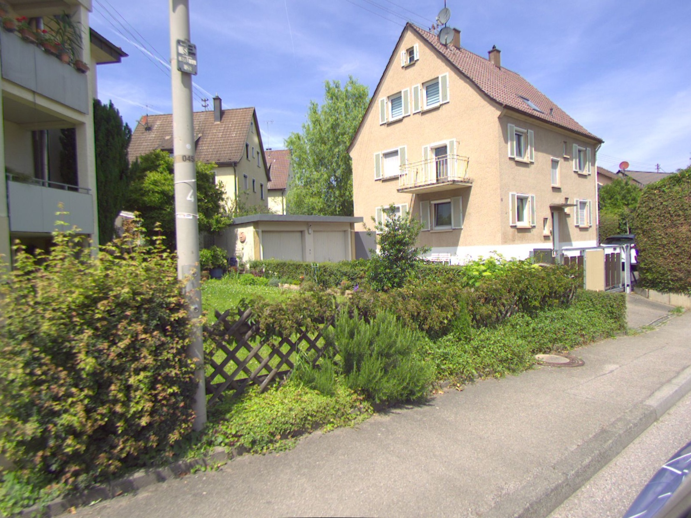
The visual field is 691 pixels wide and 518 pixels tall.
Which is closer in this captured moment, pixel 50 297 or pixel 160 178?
pixel 50 297

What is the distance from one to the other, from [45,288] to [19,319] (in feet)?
1.01

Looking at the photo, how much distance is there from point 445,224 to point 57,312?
18390mm

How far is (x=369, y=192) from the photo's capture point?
22854 millimetres

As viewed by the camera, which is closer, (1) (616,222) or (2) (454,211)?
(2) (454,211)

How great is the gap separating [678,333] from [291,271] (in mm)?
10316

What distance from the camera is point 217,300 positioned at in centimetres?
1049

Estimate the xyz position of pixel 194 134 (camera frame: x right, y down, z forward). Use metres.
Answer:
(-1.04, -0.83, 2.91)

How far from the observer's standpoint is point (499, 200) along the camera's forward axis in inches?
684

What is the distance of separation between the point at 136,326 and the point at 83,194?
567 centimetres

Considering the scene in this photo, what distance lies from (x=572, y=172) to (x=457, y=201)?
747 centimetres

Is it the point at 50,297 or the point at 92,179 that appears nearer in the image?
the point at 50,297

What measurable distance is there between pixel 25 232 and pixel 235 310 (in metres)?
5.03

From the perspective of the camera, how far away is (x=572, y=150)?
71.8 feet

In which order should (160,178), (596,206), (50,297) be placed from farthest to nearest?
(596,206) → (160,178) → (50,297)

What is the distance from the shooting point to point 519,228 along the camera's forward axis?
18.3 m

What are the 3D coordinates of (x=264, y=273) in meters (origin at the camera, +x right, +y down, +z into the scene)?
(-2.90, 0.49, 15.22)

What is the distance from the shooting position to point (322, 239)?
66.2 ft

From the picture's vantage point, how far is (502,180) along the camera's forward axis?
57.1 ft

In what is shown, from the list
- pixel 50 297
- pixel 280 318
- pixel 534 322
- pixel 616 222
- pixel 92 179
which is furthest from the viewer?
pixel 616 222

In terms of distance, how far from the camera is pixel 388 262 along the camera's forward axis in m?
11.1

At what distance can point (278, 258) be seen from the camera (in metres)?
18.3

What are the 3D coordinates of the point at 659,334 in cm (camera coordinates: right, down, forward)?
(607, 140, 852)
